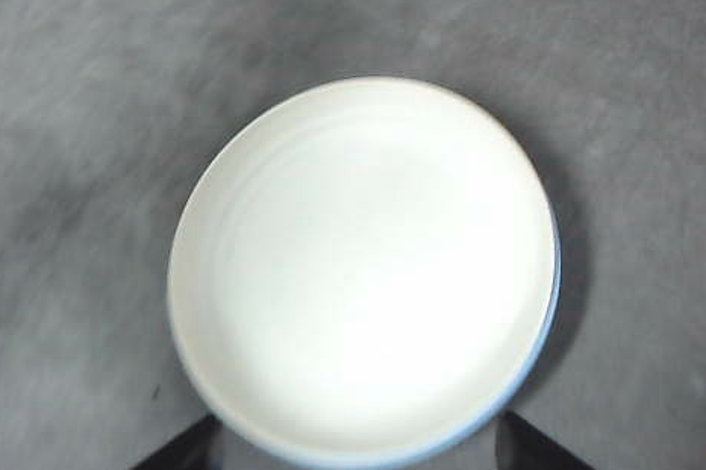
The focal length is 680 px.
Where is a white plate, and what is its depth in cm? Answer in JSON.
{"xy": [365, 258], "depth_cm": 36.8}
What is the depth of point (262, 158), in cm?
40.3
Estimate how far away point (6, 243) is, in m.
0.472
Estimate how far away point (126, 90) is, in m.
0.483
